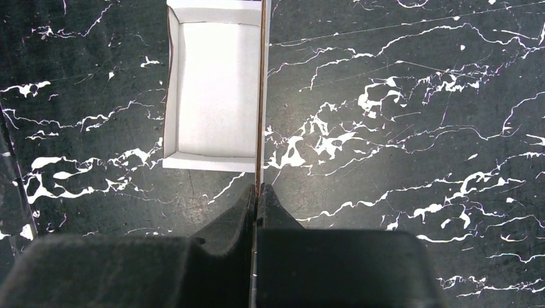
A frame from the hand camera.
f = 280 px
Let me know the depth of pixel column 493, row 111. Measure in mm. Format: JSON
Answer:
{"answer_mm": 261}
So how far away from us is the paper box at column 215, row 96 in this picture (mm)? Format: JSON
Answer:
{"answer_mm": 244}
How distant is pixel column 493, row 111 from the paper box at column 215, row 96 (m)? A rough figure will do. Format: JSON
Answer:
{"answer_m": 0.26}
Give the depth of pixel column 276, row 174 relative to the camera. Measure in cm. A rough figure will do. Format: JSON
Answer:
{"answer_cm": 26}
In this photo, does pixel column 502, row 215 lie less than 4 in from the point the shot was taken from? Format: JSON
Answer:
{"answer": false}
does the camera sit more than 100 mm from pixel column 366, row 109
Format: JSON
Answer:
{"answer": true}
